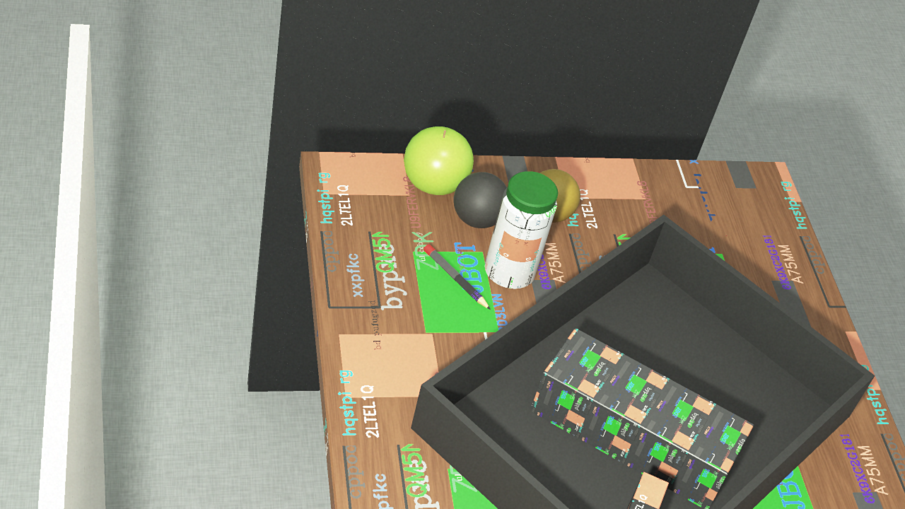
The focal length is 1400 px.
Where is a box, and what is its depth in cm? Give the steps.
Location: (640, 417)
Endpoints: (546, 368), (730, 467)
Apparent size = √((730 - 546)² + (467 - 368)²) = 209 px
Actual size ≈ 21.0 cm
Depth = focal length × actual size / apparent size = 1400 × 21.0 / 209 = 140.7 cm
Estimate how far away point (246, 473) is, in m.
2.349
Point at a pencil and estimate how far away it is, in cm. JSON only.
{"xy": [455, 276], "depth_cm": 160.5}
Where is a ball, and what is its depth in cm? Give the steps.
Location: (479, 199)
Endpoints: (469, 225), (486, 172)
Apparent size = √((486 - 469)² + (225 - 172)²) = 56 px
Actual size ≈ 6.4 cm
Depth = focal length × actual size / apparent size = 1400 × 6.4 / 56 = 160.0 cm
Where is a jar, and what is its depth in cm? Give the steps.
Location: (521, 230)
Endpoints: (496, 222), (546, 237)
Apparent size = √((546 - 496)² + (237 - 222)²) = 52 px
Actual size ≈ 5.9 cm
Depth = focal length × actual size / apparent size = 1400 × 5.9 / 52 = 158.8 cm
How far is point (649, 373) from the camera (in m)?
1.470
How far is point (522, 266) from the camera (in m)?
1.582
